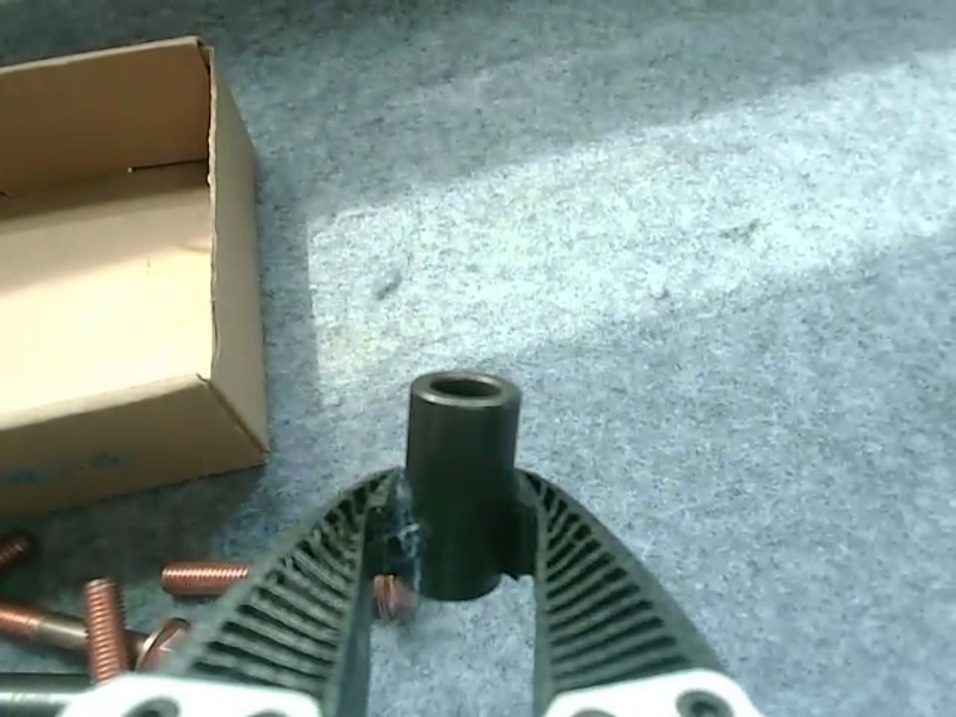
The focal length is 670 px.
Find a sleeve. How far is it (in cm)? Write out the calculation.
Location: (465, 478)
Edge pixels: (460, 372), (470, 599)
Apparent span = √((470 - 460)² + (599 - 372)²) = 227 px
Physical span ≈ 4.0 cm
Distance from the camera = focal length × physical span / apparent span = 670 × 4.0 / 227 = 11.8 cm
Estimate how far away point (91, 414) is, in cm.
17.2
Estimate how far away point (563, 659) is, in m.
0.083
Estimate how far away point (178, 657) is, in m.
0.079
